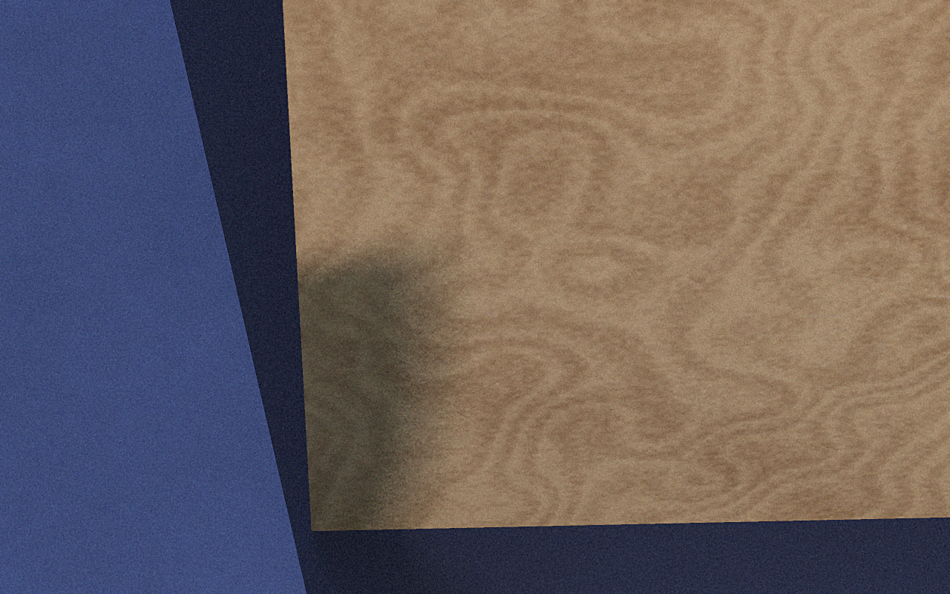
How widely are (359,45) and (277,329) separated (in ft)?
0.620

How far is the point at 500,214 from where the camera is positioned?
487 mm

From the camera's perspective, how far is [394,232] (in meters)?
0.491

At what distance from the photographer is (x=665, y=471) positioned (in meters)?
0.575

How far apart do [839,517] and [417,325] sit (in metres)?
0.132

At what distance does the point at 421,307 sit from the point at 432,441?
5.5 cm

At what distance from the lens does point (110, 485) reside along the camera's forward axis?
1.962 feet

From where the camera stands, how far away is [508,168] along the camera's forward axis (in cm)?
47.4

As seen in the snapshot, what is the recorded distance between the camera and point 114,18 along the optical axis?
26.43 inches

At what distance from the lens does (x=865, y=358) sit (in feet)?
1.762

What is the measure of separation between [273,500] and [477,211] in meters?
0.136

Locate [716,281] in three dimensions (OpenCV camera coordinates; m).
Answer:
(0.048, -0.003, 0.510)

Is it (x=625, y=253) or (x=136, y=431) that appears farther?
(x=136, y=431)

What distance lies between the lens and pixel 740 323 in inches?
20.60

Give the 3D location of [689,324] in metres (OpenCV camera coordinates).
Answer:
(0.044, 0.006, 0.523)

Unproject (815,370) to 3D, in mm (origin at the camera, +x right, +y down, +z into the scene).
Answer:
(71, 15, 540)

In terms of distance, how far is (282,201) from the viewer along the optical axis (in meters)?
0.642

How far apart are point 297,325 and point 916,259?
0.175 m

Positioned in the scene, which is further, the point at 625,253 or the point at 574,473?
the point at 574,473

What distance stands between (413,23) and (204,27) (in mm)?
242
